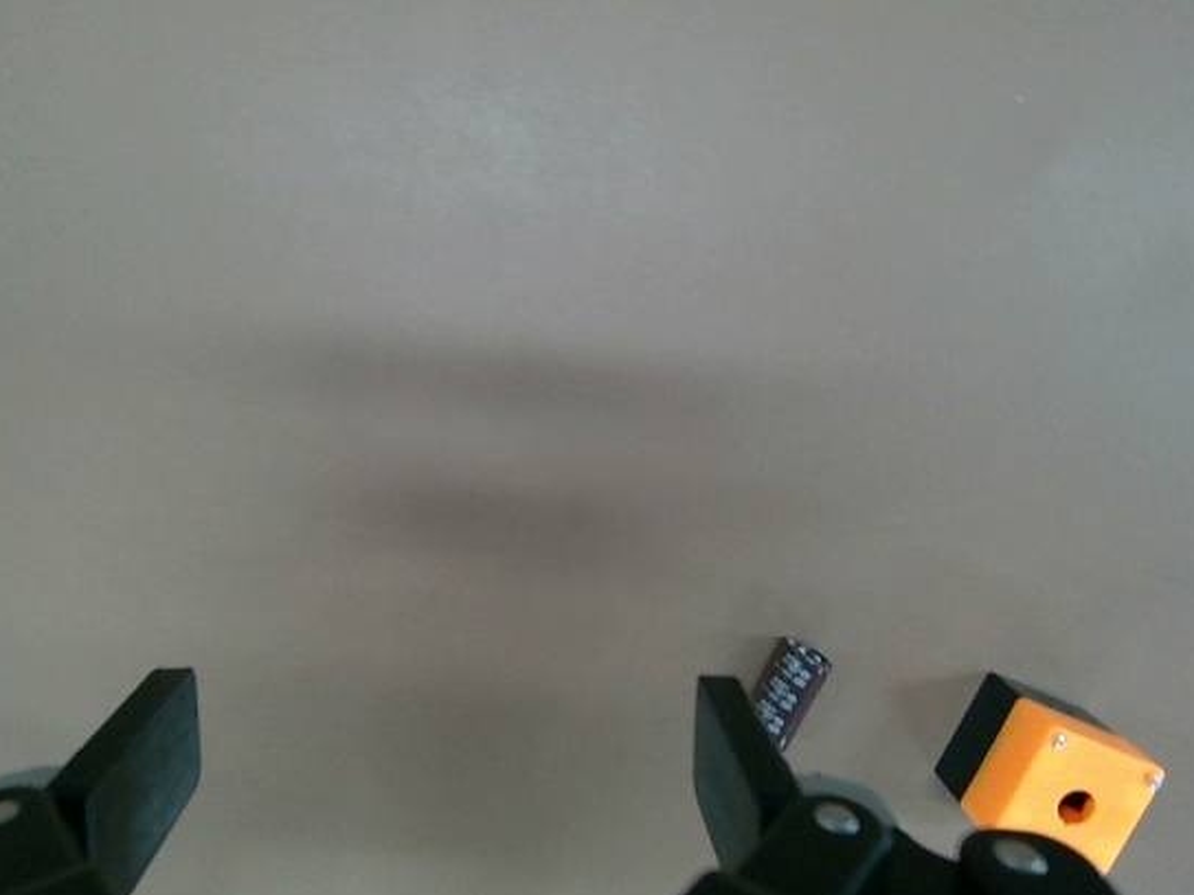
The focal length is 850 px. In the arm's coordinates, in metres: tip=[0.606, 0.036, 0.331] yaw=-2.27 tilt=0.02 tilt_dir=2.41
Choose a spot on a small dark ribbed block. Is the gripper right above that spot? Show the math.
Small dark ribbed block: pixel (795, 687)
Spot straight below the gripper: (486, 414)
Gap right in the image ~ 0.178 m
Gap up in the image ~ -0.162 m
Image right, in the arm's axes = (cos(yaw), sin(yaw)) = (cos(-2.27), sin(-2.27)) = (-0.644, -0.765)
Image up, in the arm's axes = (-sin(yaw), cos(yaw)) = (0.765, -0.644)
Move = gap right * image right + gap up * image up = 0.178 * (-0.644, -0.765) + (-0.162) * (0.765, -0.644) = (-0.239, -0.032) m
New position = tip + move = (0.606, 0.036) + (-0.239, -0.032) = (0.367, 0.004) m
Distance to move = sqrt((-0.239)**2 + (-0.032)**2) = 0.241 m
Lined up (within 0.02 m)? 0.241 >= 0.02, so no
